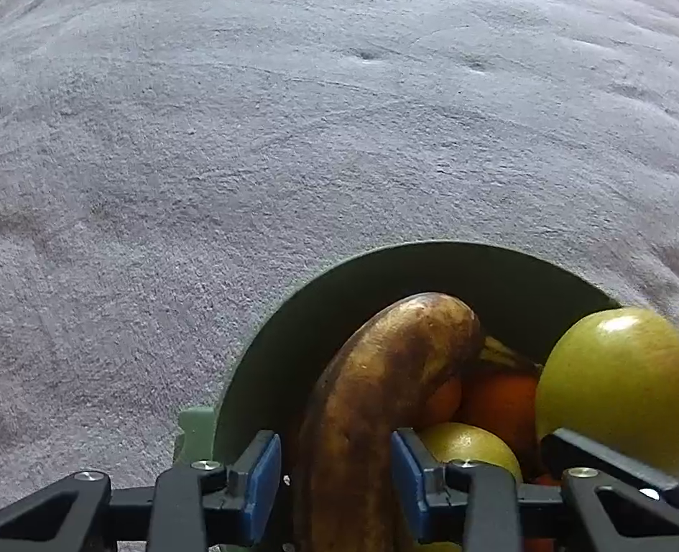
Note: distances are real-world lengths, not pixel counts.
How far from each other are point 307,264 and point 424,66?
25.0cm

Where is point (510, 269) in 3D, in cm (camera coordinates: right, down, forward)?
(7.7, -0.4, 23.3)

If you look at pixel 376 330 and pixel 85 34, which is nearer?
pixel 376 330

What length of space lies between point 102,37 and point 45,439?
1.286 feet

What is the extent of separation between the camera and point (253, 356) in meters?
0.185

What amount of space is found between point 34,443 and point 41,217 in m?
0.152

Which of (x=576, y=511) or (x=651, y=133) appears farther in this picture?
(x=651, y=133)

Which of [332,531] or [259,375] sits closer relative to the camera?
[332,531]

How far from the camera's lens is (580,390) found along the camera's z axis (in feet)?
0.489

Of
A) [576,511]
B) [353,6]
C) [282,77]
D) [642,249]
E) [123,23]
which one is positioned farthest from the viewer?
[353,6]

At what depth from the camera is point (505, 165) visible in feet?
1.232

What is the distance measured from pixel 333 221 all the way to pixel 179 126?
0.140 meters

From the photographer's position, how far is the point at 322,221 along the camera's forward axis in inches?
12.72

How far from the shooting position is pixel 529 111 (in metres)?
0.424

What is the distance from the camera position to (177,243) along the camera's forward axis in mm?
304

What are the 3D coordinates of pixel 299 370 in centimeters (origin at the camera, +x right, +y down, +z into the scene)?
(-1.6, 3.7, 20.6)

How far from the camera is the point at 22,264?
28.5cm

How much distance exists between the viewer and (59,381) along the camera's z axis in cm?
24.5

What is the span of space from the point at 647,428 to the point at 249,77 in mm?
382

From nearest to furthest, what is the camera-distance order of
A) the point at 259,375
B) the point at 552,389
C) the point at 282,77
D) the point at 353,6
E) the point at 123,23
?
the point at 552,389
the point at 259,375
the point at 282,77
the point at 123,23
the point at 353,6

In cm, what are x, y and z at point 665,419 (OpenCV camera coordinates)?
(9.9, 4.2, 13.6)

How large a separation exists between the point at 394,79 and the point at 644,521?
1.349 ft

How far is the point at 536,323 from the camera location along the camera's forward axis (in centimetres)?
23.8
